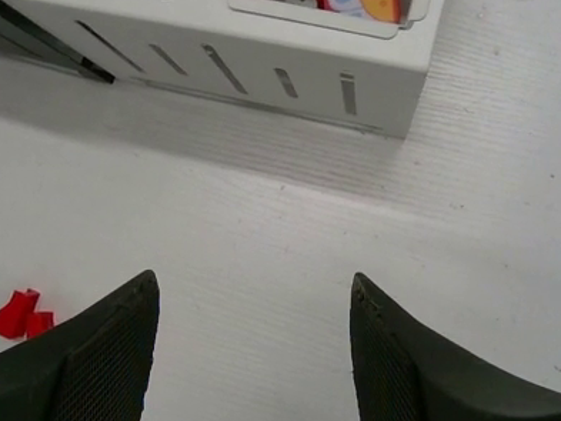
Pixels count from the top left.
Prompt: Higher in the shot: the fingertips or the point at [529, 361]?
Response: the fingertips

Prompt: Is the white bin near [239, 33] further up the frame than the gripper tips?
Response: yes

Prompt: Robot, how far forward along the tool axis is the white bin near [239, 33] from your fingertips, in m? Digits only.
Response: 0.116

